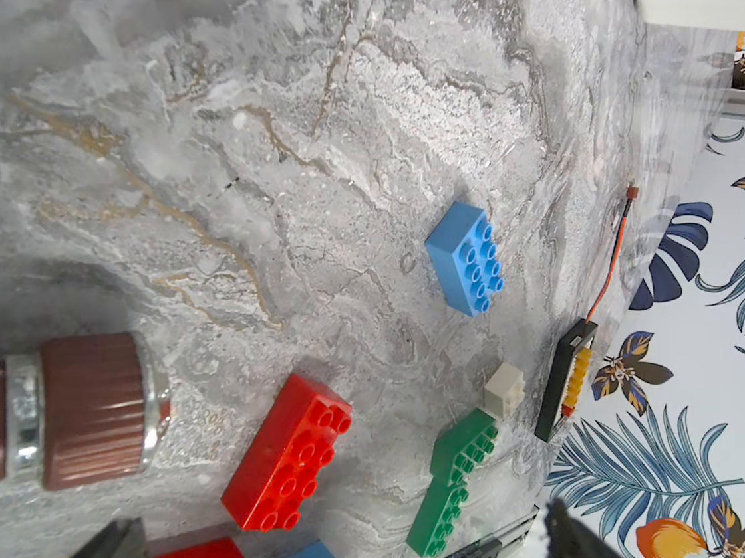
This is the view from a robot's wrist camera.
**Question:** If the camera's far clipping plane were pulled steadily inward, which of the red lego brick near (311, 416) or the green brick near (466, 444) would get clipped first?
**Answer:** the green brick

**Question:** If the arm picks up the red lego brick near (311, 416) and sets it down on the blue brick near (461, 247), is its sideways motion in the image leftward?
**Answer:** no

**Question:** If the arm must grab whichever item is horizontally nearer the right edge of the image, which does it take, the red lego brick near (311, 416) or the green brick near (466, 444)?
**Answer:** the green brick

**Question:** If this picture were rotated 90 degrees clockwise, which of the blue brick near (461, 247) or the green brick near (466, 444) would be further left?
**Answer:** the green brick

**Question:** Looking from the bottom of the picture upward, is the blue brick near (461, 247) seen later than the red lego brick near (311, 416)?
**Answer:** yes

